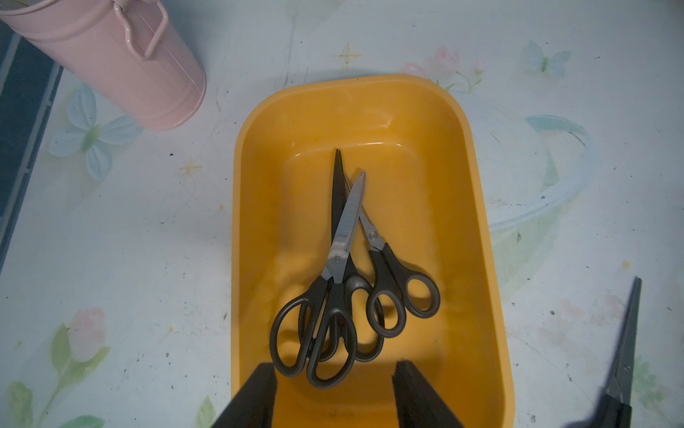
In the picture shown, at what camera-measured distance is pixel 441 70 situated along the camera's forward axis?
243 millimetres

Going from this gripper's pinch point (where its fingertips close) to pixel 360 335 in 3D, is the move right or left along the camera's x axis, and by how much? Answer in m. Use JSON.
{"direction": "right", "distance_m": 0.021}

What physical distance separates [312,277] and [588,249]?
0.781 feet

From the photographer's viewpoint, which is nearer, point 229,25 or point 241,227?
point 241,227

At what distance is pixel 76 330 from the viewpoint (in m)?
0.224

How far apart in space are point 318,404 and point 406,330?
0.300ft

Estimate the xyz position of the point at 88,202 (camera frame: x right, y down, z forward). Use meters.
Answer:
(-0.254, -0.022, 0.246)

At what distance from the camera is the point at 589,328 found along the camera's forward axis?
194mm

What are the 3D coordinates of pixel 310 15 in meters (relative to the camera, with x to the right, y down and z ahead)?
(-0.028, -0.216, 0.264)

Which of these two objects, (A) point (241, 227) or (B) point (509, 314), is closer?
(A) point (241, 227)

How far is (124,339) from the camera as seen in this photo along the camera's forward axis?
220 mm

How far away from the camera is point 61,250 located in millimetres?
239

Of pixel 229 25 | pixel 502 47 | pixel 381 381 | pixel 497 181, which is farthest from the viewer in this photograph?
pixel 229 25

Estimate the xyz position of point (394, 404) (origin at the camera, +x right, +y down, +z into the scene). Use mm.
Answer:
(47, 135, 192)

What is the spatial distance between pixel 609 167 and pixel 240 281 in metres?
0.324

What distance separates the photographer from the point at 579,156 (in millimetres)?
218

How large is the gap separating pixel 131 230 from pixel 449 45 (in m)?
0.366

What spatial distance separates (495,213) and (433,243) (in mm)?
64

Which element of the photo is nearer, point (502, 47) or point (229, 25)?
point (502, 47)

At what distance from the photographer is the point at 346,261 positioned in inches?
7.79

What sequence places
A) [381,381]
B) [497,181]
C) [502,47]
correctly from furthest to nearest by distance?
[502,47], [497,181], [381,381]

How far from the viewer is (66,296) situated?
23.1 cm

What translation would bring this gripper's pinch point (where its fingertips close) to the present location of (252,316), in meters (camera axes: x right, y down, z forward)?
(-0.058, 0.009, 0.071)

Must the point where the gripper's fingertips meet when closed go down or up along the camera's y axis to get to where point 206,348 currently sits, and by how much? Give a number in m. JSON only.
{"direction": "down", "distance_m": 0.052}

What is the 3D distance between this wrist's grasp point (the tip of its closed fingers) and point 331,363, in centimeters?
12.1

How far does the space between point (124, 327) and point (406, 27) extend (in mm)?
394

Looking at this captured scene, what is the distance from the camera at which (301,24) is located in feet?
0.863
